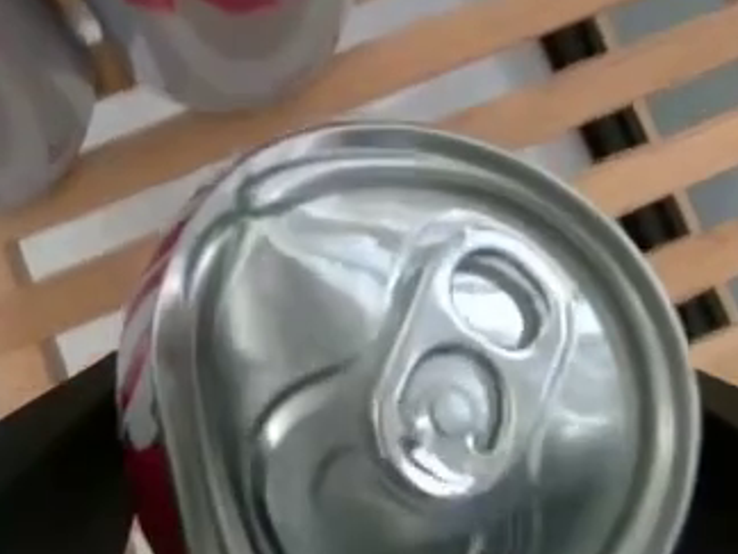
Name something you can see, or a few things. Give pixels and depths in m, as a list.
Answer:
- red can (408,393): 0.072 m

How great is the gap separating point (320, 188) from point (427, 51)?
0.131 meters

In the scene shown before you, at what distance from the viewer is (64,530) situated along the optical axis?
2.94 inches

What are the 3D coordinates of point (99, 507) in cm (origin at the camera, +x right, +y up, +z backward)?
(-3.1, -2.7, -8.3)

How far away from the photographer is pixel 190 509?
7.3 centimetres

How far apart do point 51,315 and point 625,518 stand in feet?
0.513

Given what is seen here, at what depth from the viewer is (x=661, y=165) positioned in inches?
8.05

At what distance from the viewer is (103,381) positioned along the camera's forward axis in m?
0.089

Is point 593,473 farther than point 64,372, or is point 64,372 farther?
point 64,372

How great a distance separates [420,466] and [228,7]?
8.8cm

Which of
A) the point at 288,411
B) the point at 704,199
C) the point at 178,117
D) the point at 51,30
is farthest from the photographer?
the point at 704,199

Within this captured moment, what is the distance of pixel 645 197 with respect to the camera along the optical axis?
0.667 ft

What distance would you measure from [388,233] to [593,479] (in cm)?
3.2

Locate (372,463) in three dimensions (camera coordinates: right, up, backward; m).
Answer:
(0.000, -0.018, -0.072)

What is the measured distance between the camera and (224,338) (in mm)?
74

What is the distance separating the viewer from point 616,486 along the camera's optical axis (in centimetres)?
7.6

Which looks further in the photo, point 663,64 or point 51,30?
point 663,64

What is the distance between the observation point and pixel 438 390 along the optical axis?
7.3 cm
